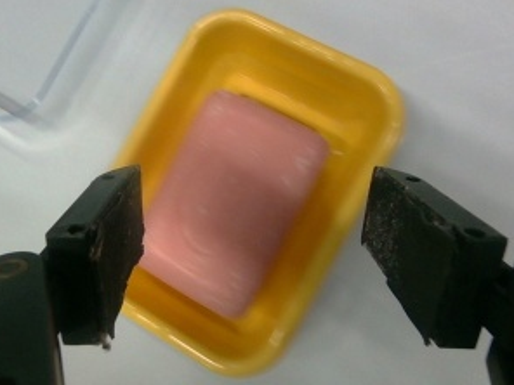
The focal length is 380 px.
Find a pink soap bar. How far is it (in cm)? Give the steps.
Pixel: (250, 155)
Edges: (181, 292), (275, 112)
Size in the image = sqrt((275 - 181)^2 + (292 - 112)^2) = 203 px
Actual size: about 7.6 cm
Depth = focal length * actual size / size in the image = 380 * 7.6 / 203 = 14.2 cm
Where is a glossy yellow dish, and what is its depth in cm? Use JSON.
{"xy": [243, 56], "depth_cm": 16.7}
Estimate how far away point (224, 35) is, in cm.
15.8
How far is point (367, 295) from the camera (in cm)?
16.7
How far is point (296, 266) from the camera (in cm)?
14.2
